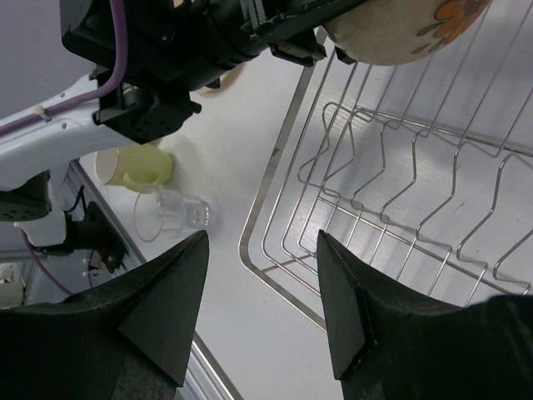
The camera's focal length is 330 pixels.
Which direction, right or left, would you tug the pale yellow-green mug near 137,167 to get it nearer the middle of the image?
right
Is the pale yellow-green mug neither right of the centre nor in the exact middle of the photo?
yes
If the rack near 405,160 were pushed sideways toward the image's middle, would it go right or left?
left
